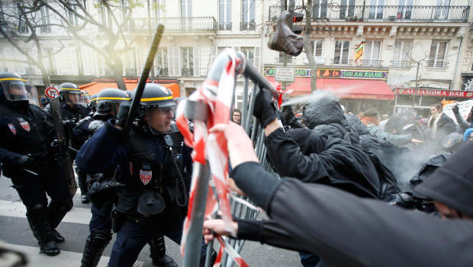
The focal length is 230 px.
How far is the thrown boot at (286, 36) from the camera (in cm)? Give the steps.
Edge pixels: (293, 13), (280, 52)
Actual size ≈ 26.1 cm
Size in pixels = √((293 − 280)² + (52 − 13)²) = 41 px
Depth = focal length × actual size ÷ size in pixels = 230 × 26.1 ÷ 41 = 146.4 cm
